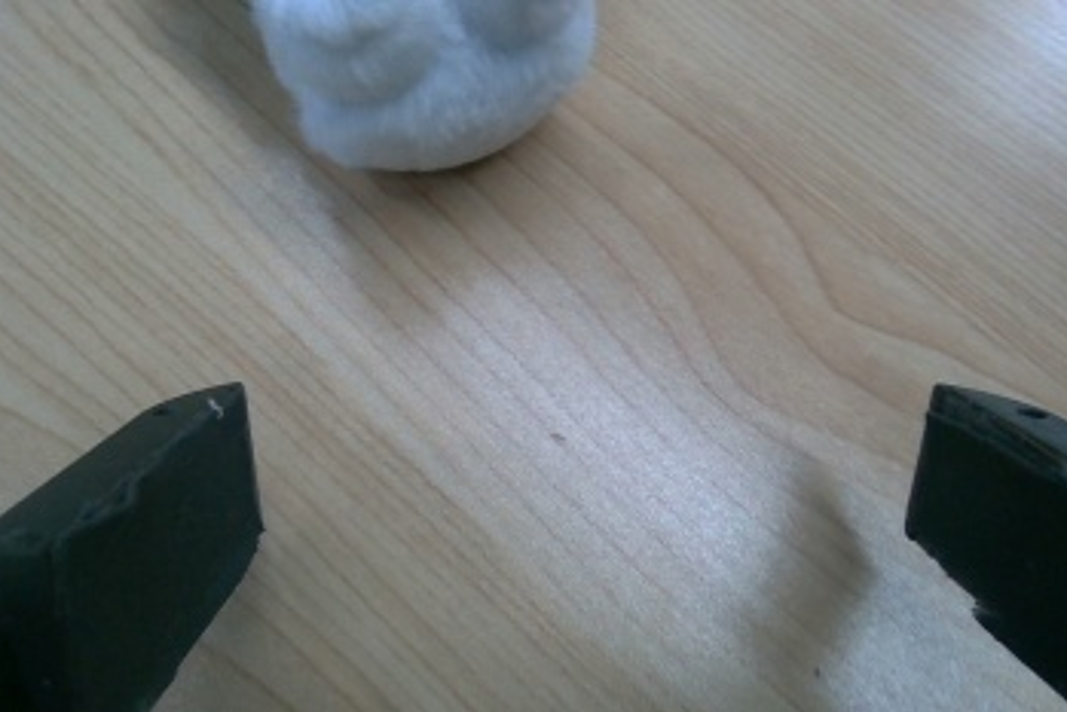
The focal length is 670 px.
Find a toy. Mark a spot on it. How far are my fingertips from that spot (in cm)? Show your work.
Where the fingertips would meet: at (574, 404), depth ≈ 11.2 cm
Toy: at (426, 68), depth ≈ 9.5 cm
Forward = object depth - fingertip depth = 9.5 - 11.2 = -1.7 cm
Right of the fingertips ≈ -2.2 cm
Down from the fingertips ≈ -4.9 cm
Straight-line distance = sqrt(forward^2 + right^2 + down^2) = sqrt((-1.7)^2 + (-2.2)^2 + (-4.9)^2) = 5.6 cm
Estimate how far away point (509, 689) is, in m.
0.097
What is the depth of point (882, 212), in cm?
12.9
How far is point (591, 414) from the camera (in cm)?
11.3
